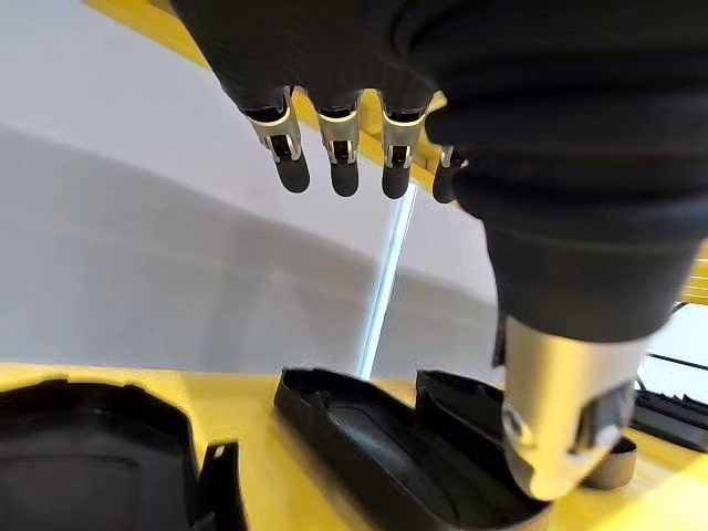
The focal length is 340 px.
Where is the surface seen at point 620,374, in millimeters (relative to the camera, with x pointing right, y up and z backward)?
(52, -18, -69)

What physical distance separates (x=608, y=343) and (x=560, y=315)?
0.010m

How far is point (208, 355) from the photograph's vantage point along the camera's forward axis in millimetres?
749

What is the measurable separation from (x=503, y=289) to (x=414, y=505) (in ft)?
0.643

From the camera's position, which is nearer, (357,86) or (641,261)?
(641,261)

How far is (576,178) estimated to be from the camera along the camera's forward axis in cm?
5.5

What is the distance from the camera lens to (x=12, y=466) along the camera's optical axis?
0.188 metres

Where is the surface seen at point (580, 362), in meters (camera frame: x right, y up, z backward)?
(0.043, -0.015, -0.069)

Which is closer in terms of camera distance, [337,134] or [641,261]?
[641,261]

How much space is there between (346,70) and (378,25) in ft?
0.055

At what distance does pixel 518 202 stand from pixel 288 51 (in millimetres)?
58

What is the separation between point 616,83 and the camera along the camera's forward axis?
0.156 ft

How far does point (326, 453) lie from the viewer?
29.7cm

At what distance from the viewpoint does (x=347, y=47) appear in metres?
0.072

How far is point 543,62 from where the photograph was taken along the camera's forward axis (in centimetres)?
5.1

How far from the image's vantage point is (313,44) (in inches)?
2.85

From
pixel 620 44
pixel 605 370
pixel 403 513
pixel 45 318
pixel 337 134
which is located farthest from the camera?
pixel 45 318

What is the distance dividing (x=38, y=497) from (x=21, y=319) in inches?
22.24

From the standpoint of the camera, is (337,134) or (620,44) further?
(337,134)

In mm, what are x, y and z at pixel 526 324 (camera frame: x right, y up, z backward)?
(35, -8, -75)

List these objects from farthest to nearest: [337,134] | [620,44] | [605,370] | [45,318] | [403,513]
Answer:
[45,318], [403,513], [337,134], [605,370], [620,44]

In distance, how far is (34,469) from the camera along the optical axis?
0.633ft
